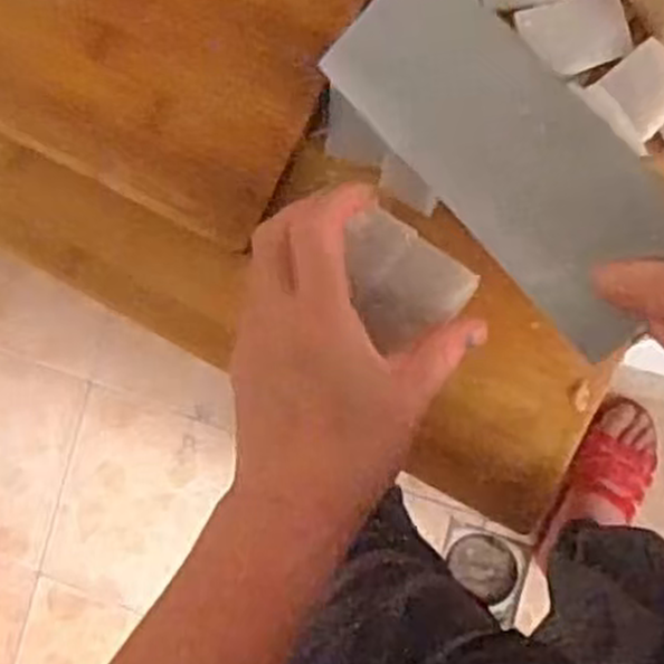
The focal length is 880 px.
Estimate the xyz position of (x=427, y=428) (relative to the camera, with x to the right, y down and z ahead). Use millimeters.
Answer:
(46, 46, 449)

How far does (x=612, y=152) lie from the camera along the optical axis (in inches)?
14.19

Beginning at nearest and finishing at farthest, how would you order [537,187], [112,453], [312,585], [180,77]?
[312,585] → [537,187] → [180,77] → [112,453]

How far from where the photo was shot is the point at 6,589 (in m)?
1.331

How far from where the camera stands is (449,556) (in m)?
1.239

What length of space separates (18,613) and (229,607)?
113.0cm

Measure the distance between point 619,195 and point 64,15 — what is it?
28.5cm

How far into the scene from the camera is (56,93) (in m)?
0.446

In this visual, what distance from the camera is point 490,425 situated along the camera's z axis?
0.448 meters

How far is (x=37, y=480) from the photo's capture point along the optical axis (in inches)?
52.03

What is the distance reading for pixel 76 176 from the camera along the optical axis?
457mm

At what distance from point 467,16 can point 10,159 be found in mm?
249

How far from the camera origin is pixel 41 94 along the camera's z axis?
0.447 m

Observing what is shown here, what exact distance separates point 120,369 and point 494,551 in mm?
578

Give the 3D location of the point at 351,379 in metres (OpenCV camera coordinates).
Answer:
(0.008, 0.018, 0.363)

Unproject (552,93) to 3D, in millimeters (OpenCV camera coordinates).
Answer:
(91, -99, 364)

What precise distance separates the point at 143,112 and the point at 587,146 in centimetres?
21.9

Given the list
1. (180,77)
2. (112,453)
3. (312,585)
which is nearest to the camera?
(312,585)

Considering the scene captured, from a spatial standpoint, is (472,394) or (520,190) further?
(472,394)

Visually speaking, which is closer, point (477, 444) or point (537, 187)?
point (537, 187)

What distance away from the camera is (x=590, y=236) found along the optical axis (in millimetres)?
373

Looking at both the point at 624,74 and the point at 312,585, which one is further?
the point at 624,74

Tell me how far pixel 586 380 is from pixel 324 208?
0.535 feet
